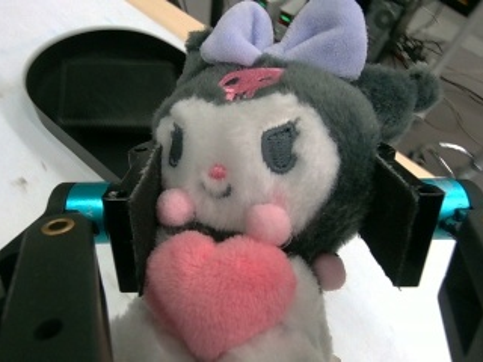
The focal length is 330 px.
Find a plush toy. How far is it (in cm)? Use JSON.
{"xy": [278, 116], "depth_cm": 8.8}
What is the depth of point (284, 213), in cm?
8.7
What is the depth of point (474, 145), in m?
1.369
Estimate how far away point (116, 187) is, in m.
0.082
